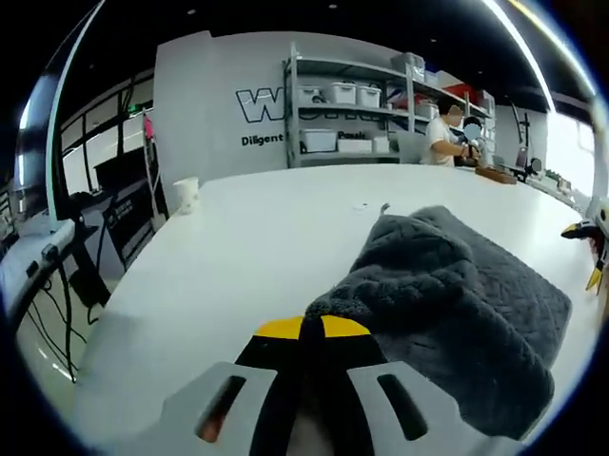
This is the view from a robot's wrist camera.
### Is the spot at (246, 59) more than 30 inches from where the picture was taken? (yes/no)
yes

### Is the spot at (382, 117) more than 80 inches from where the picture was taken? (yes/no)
yes

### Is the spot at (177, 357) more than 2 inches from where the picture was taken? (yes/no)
yes

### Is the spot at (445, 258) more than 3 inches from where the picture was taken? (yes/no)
yes

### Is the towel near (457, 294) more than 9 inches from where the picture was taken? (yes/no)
no

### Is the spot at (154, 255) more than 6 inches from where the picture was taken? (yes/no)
yes

